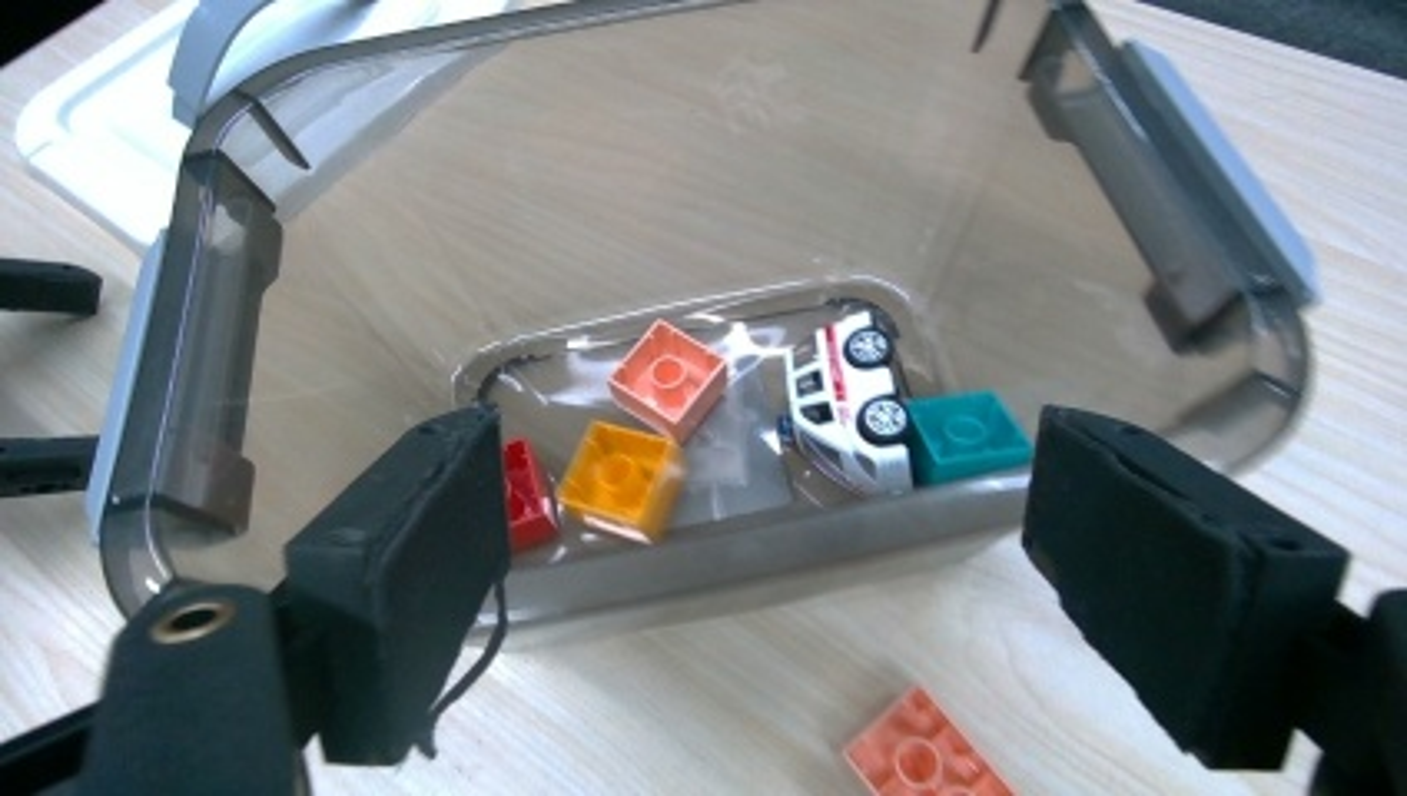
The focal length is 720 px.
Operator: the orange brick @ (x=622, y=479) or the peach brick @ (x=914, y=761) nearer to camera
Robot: The peach brick.
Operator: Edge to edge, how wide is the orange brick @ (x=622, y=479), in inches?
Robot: 1.5 inches.
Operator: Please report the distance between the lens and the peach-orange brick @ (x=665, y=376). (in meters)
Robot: 0.269 meters.
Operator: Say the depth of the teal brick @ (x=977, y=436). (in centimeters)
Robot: 24.1 centimeters.
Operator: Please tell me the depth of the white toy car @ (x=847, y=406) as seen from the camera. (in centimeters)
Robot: 23.6 centimeters.
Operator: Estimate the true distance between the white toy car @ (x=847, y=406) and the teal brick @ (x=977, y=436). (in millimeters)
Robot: 46 millimeters.
